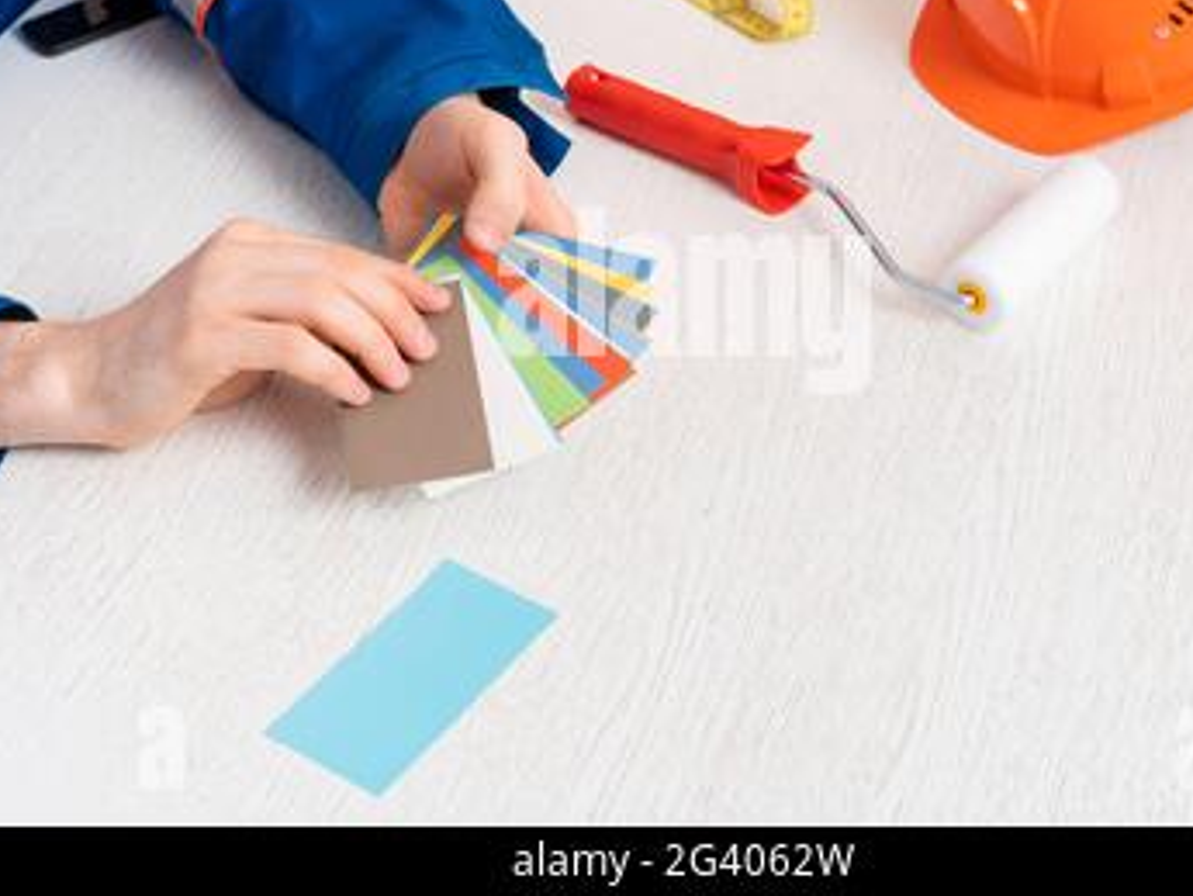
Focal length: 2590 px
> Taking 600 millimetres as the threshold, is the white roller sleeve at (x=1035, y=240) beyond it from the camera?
Yes.
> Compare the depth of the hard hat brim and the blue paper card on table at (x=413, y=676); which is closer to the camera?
The blue paper card on table.
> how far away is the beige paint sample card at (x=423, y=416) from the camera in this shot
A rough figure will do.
1100 millimetres.
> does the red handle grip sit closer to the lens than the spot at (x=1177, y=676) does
No.
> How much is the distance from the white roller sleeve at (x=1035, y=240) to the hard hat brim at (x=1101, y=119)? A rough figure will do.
120 millimetres.
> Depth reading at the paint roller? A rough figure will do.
1235 millimetres.
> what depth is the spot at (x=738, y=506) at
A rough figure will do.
1083 millimetres.
